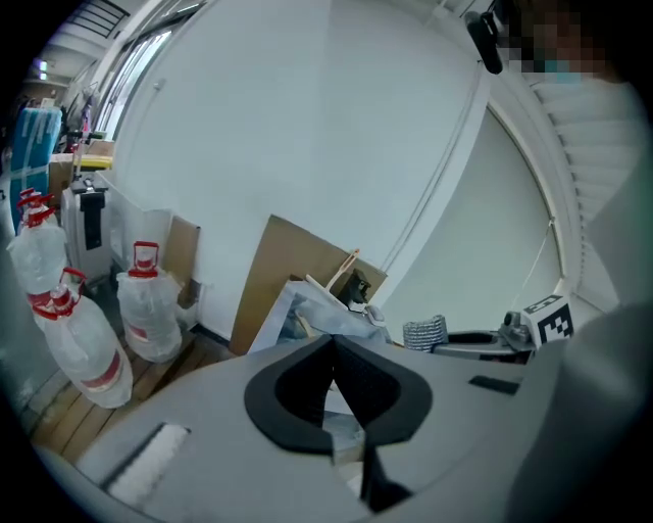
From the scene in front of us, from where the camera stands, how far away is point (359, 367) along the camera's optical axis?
0.072 metres

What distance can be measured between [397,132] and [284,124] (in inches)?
20.30

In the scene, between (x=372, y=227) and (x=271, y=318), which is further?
(x=372, y=227)

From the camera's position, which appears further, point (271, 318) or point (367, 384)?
point (271, 318)

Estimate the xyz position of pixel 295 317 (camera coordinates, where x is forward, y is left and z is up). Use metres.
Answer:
(0.628, 0.140, -0.246)

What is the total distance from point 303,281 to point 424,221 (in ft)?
2.104

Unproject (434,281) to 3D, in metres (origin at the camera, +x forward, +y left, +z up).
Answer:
(0.783, -0.611, -0.125)

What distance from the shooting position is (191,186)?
61.0cm

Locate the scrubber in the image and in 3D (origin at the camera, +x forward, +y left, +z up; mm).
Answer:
(428, 334), at (177, -136, -102)

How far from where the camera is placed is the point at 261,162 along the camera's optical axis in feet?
1.952

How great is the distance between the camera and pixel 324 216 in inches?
26.28

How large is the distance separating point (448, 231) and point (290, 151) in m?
0.883

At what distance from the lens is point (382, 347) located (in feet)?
0.270

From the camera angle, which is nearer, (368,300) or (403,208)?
(403,208)

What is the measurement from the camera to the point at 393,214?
665 mm

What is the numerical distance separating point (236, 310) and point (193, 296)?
317 mm

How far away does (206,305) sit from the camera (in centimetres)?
82.1

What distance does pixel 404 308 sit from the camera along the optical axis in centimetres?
82.8
